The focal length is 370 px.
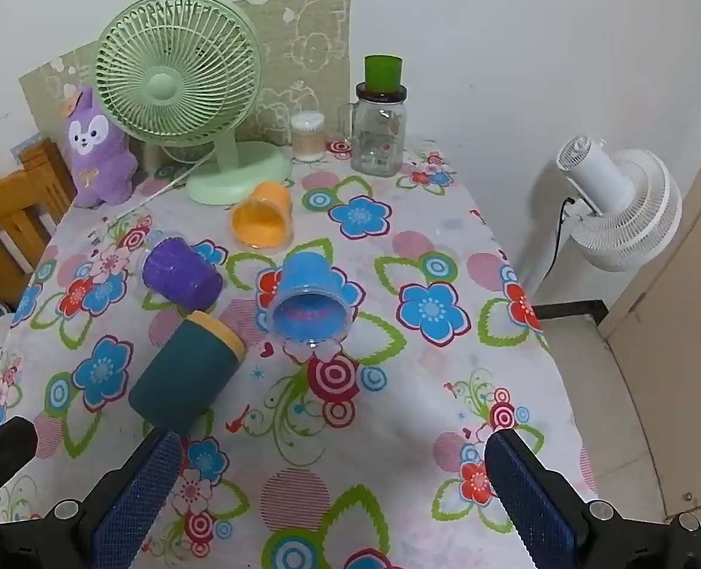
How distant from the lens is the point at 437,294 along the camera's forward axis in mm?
407

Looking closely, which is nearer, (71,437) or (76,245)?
(71,437)

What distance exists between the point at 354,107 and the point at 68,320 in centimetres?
50.6

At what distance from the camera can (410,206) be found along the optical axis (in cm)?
51.4

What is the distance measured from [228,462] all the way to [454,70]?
2.269 feet

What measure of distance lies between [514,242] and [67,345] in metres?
0.997

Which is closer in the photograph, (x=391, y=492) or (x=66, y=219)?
(x=391, y=492)

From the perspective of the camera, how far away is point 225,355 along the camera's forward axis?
1.003 feet

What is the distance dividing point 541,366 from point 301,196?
0.395 metres

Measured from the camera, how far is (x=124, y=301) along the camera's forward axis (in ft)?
1.304

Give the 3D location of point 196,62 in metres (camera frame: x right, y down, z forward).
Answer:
(-0.160, -0.247, 0.318)

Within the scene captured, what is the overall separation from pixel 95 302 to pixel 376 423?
0.387 meters

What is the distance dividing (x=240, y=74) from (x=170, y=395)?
1.132 feet

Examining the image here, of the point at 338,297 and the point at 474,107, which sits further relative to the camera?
the point at 474,107

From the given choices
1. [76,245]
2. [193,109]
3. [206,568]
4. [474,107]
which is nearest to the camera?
[206,568]

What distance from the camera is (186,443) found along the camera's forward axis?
0.944 feet

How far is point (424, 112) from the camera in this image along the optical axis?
0.631 m

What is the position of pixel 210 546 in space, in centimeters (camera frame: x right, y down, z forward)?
(-11.5, 21.4, 22.7)

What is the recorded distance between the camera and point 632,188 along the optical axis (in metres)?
0.551

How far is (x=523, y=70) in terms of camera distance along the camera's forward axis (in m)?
0.565

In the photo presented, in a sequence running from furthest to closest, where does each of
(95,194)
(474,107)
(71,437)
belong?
(474,107)
(95,194)
(71,437)

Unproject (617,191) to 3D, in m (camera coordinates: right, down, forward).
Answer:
(0.517, -0.197, 0.555)

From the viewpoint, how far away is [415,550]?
233 millimetres
